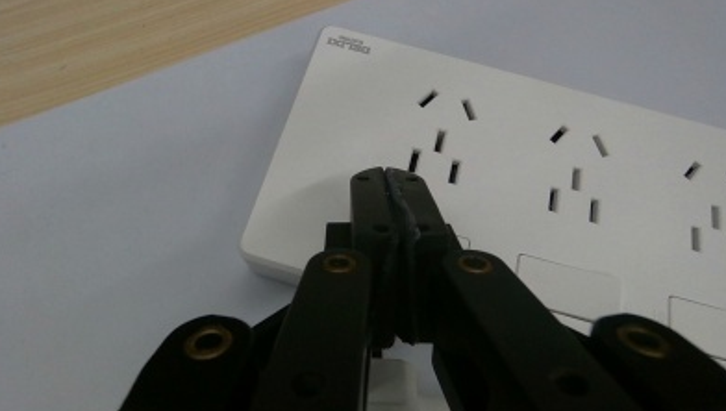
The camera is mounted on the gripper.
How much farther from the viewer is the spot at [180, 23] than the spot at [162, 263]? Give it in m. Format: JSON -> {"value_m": 0.060}
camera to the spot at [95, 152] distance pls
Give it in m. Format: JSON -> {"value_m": 0.145}
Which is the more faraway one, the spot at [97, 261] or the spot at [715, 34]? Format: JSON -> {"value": "spot at [715, 34]"}
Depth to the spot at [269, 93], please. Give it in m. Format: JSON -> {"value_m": 0.158}
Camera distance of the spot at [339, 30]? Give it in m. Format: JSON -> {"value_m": 0.139}
